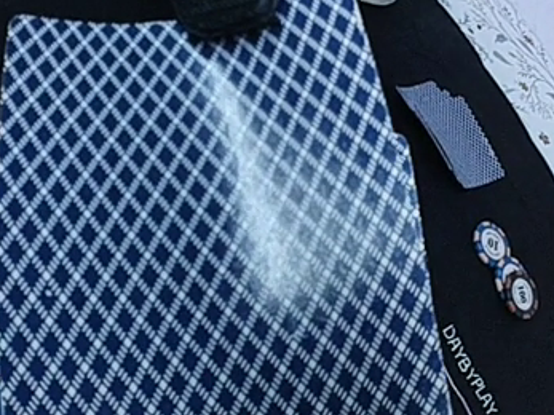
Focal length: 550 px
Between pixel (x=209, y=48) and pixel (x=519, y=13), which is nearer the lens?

pixel (x=209, y=48)

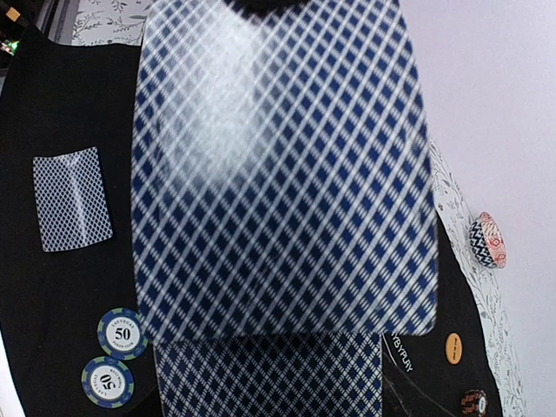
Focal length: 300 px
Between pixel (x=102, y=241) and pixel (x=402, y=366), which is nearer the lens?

pixel (x=102, y=241)

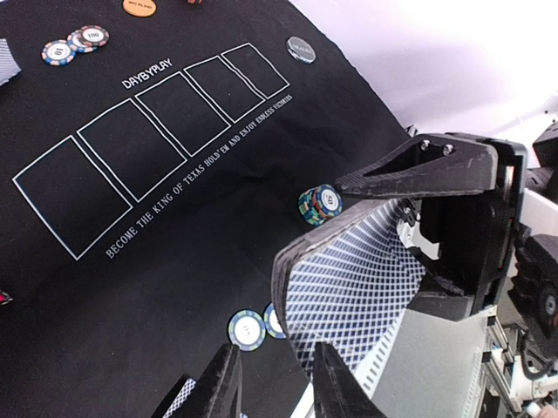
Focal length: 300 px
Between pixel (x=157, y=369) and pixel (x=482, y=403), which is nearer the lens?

pixel (x=157, y=369)

